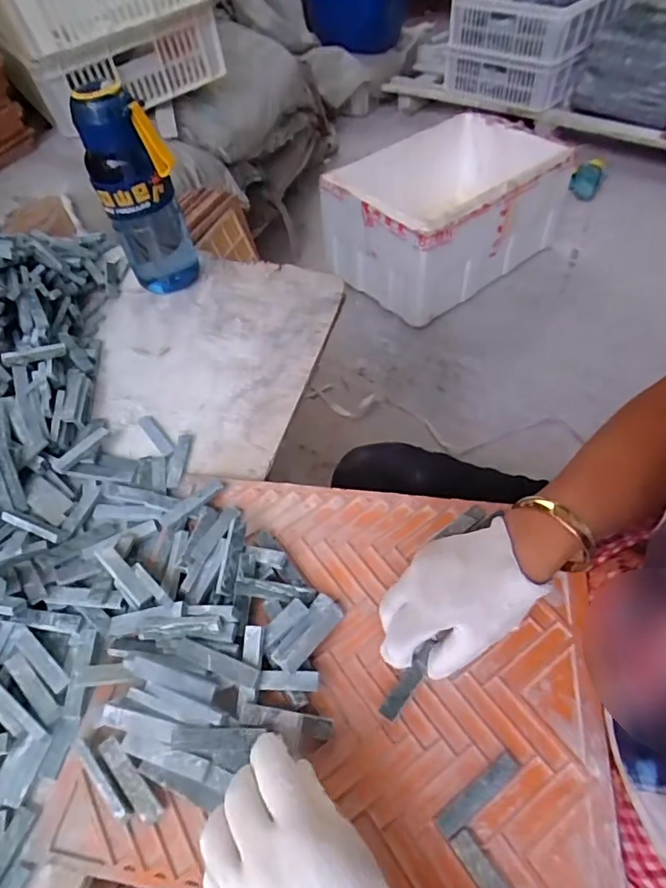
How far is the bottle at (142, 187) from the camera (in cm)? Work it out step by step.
Endpoints: (100, 80), (171, 293)
Actual span ~ 25.3 cm
Apparent span = sqrt((171 - 100)**2 + (293 - 80)**2) = 225 px
Focal length ~ 530 px
Distance from the camera = focal length * actual span / apparent span = 530 * 25.3 / 225 = 59.6 cm
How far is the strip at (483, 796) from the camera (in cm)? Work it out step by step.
Endpoints: (515, 758), (441, 833)
Actual span ~ 6.7 cm
Apparent span = sqrt((515 - 441)**2 + (833 - 758)**2) = 105 px
Distance from the camera = focal length * actual span / apparent span = 530 * 6.7 / 105 = 33.8 cm
